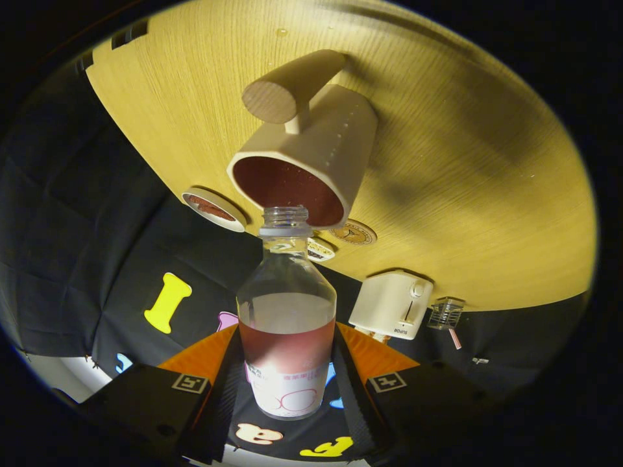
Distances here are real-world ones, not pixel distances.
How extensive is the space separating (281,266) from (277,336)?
1.69 inches

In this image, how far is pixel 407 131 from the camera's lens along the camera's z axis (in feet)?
0.515

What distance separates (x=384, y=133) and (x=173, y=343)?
1.039 metres

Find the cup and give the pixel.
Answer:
[304,155]

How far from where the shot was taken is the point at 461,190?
0.185 meters

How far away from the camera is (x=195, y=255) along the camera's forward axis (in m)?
0.799

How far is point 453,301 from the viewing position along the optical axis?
1.581 ft

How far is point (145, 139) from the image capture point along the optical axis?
0.336 metres

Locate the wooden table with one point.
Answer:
(454, 194)

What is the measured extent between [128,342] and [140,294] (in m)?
0.349

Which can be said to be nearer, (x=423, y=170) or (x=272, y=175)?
(x=272, y=175)

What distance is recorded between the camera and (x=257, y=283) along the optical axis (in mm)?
109

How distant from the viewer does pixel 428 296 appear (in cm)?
41.2

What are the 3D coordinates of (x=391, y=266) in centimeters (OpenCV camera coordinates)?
(18.4, 8.5, 45.7)

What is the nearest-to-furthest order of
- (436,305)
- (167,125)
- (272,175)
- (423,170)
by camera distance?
(272,175) → (423,170) → (167,125) → (436,305)

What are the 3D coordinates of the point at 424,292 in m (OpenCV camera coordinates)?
(0.254, 0.146, 0.410)

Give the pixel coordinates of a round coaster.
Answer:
[213, 209]

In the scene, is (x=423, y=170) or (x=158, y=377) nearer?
(x=158, y=377)

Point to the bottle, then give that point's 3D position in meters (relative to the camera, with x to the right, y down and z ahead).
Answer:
(286, 323), at (-0.012, 0.053, 0.098)

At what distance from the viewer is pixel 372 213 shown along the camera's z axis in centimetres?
30.8

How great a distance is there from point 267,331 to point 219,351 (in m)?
0.033
